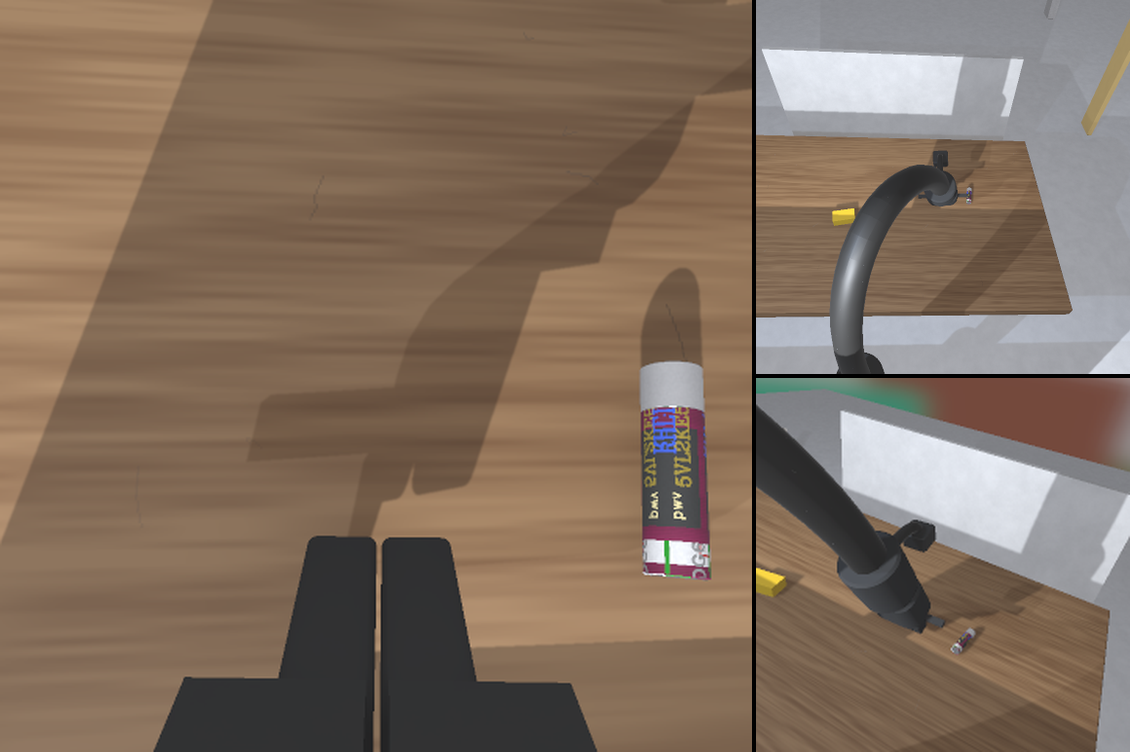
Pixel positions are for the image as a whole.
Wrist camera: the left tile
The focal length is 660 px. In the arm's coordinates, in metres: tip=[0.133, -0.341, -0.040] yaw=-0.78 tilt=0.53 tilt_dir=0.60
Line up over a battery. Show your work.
Battery: pixel (674, 472)
Going straight down, the gripper lands at: (371, 572)
Gap right in the image: about 0.068 m
Gap up in the image: about 0.024 m
Image right, in the arm's axes = (cos(yaw), sin(yaw)) = (cos(-0.78), sin(-0.78)) = (0.711, -0.703)
Image up, in the arm's axes = (-sin(yaw), cos(yaw)) = (0.703, 0.711)
Move = gap right * image right + gap up * image up = 0.068 * (0.711, -0.703) + 0.024 * (0.703, 0.711) = (0.065, -0.031) m
Target = tip + move = (0.133, -0.341) + (0.065, -0.031) = (0.198, -0.372) m
Distance to move = sqrt(0.065^2 + (-0.031)^2) = 0.072 m
Lined up to begin with (within 0.02 m)? 0.072 >= 0.02, so no
